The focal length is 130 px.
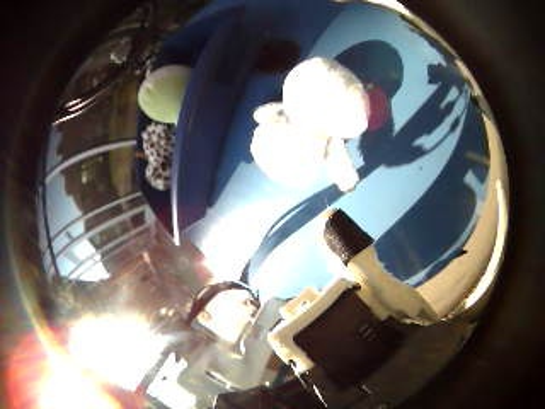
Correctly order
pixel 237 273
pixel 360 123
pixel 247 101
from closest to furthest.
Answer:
pixel 360 123
pixel 247 101
pixel 237 273

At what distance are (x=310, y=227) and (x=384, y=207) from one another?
11.7cm

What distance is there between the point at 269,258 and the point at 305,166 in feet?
0.741

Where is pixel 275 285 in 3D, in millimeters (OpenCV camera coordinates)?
(8, 221, 305)

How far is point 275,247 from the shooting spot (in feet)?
0.867

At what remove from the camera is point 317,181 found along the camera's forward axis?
0.178 m

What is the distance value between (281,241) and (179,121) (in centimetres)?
25.0

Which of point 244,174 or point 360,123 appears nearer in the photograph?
point 360,123

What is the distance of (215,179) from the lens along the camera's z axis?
252 millimetres

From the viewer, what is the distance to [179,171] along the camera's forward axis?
14.4cm

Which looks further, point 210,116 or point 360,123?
point 210,116

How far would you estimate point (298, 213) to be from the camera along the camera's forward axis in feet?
0.681

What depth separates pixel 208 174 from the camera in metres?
0.221

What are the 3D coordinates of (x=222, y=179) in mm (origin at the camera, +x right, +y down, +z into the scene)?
(-99, -43, 247)

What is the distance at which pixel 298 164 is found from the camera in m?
0.113

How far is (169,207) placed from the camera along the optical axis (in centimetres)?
26.8

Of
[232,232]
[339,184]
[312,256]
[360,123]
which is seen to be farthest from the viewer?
[232,232]

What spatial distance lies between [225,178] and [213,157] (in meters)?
0.047

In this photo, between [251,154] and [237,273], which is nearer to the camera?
[251,154]

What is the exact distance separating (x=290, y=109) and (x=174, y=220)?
0.234m

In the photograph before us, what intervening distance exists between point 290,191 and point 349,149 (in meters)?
0.105

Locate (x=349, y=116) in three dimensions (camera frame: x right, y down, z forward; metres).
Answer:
(0.061, -0.066, 0.081)

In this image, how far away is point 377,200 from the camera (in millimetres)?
150
